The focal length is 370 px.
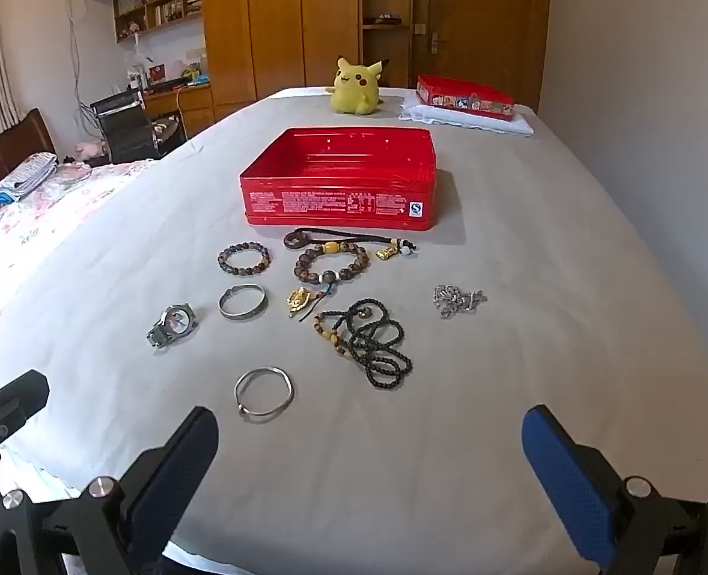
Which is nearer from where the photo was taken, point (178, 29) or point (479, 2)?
point (479, 2)

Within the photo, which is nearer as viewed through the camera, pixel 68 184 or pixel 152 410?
pixel 152 410

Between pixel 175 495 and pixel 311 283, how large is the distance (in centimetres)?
30.2

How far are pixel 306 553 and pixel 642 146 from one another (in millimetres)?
1638

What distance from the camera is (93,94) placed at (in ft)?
7.357

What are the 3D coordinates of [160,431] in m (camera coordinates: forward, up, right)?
(0.246, -0.110, -0.154)

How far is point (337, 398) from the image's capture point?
269 millimetres

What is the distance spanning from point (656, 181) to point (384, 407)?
55.02 inches

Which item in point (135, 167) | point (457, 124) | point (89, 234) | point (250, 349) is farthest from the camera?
point (135, 167)

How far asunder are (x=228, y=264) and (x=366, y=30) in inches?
94.55

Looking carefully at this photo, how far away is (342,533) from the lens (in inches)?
7.50

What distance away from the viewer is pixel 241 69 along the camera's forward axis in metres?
2.157

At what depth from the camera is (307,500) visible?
0.685 feet

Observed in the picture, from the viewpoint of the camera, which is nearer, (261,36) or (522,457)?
(522,457)

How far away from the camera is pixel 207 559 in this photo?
0.616 feet

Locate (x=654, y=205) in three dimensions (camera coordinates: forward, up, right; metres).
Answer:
(1.008, 0.325, 1.104)

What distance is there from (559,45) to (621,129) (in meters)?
1.146

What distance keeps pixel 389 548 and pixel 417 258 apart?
11.60 inches

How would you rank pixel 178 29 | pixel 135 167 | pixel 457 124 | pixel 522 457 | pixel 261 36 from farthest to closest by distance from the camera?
pixel 178 29 > pixel 261 36 > pixel 135 167 > pixel 457 124 > pixel 522 457

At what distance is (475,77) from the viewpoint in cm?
243.2

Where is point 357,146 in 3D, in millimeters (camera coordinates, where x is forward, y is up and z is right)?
(610, 245, 4)

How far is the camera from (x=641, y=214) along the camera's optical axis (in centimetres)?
110.6

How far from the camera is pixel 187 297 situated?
0.366 meters
